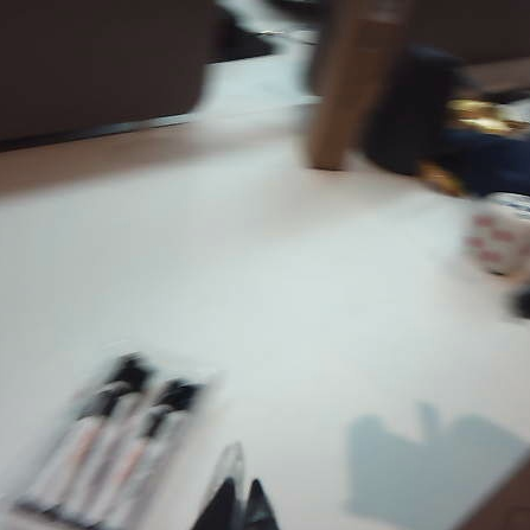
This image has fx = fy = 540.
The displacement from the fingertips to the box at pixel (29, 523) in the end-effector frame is 17 centimeters left, 24 centimeters down and 18 centimeters forward.
